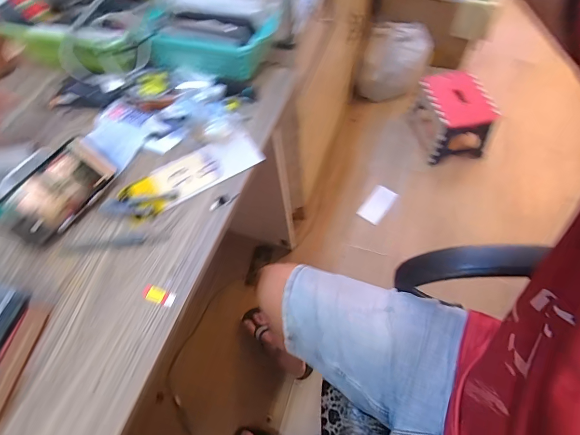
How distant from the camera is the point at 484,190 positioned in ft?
4.486

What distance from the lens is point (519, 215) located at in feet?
4.329

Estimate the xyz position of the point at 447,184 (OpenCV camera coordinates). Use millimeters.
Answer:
(636, -134, 1394)

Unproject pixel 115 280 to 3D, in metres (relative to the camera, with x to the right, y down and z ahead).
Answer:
(-0.228, 0.083, 0.450)

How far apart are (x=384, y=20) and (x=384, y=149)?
54.0cm

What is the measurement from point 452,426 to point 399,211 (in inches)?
41.00

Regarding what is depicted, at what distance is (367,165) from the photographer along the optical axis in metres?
1.420

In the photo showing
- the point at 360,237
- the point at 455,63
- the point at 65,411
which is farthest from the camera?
the point at 455,63

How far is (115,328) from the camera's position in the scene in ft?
1.382

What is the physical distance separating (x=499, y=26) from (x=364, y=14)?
1.971ft

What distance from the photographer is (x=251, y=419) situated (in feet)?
3.500

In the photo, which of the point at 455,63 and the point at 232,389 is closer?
the point at 232,389

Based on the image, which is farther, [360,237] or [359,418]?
[360,237]

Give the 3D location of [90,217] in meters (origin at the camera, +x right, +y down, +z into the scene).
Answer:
(-0.288, 0.000, 0.496)

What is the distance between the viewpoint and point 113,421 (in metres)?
0.366

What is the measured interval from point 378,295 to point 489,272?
17.2 cm

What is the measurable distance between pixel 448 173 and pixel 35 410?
1423 millimetres

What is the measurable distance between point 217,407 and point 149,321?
31.00 inches

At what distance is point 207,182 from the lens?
0.522 metres

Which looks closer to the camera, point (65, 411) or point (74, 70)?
point (65, 411)

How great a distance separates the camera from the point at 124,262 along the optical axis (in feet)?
1.510

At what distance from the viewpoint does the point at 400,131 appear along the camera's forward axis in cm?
144.2

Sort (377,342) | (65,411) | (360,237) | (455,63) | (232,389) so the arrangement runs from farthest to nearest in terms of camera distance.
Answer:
(455,63) > (360,237) > (232,389) > (377,342) > (65,411)
